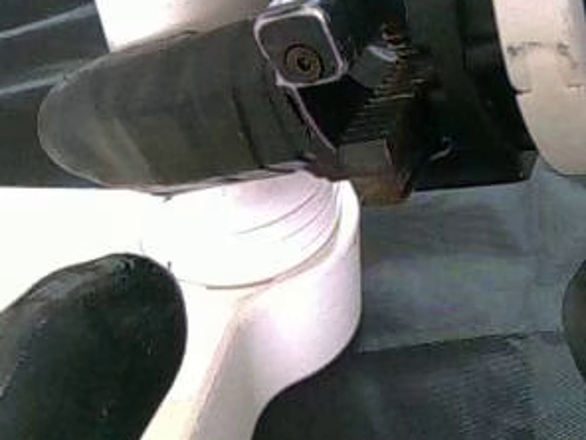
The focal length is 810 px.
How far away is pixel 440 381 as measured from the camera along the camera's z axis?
0.885 ft

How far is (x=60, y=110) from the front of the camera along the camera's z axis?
0.542 feet

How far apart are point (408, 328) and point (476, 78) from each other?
0.191 m

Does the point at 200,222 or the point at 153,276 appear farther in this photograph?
the point at 200,222

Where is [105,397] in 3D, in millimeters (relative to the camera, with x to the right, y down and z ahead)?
(-18, 17, 77)

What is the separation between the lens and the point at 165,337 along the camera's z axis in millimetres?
93

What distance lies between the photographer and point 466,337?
28.3 cm

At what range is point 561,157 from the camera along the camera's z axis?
112mm

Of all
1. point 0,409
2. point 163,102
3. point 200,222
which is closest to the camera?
point 0,409

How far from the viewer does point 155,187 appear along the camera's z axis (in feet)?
0.538

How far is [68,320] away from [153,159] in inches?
3.02

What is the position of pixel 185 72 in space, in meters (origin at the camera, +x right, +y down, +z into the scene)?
(-0.018, -0.025, 0.139)

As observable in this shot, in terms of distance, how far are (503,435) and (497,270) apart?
7.7 cm

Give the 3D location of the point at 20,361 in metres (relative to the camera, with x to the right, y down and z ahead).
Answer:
(-0.024, 0.012, 0.070)

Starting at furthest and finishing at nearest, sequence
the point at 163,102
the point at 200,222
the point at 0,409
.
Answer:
the point at 200,222, the point at 163,102, the point at 0,409

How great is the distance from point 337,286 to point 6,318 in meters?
0.189

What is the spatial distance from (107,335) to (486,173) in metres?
0.066

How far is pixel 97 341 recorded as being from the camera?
0.079m

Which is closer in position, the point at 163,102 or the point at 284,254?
the point at 163,102

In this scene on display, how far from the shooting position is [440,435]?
0.830 feet

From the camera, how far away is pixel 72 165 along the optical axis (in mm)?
174
